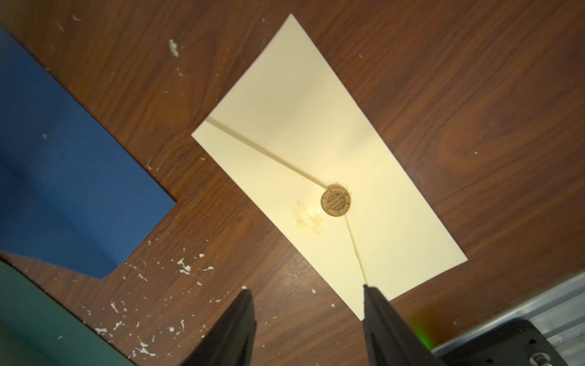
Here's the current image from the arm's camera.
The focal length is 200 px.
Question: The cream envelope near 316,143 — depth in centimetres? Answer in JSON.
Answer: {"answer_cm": 16.5}

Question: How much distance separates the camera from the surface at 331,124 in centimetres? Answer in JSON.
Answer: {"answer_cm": 16.1}

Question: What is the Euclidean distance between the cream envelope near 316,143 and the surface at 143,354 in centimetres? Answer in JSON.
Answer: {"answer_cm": 30.6}

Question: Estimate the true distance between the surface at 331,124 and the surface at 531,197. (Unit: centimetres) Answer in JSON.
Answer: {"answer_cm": 16.3}

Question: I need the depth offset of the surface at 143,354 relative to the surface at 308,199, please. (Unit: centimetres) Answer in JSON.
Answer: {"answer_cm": 6.8}

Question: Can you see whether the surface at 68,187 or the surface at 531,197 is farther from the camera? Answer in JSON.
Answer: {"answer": "surface at 68,187"}

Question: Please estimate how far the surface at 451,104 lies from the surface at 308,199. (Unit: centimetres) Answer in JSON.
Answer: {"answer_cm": 12.4}

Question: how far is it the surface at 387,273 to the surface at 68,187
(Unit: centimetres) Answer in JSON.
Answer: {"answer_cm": 31.2}

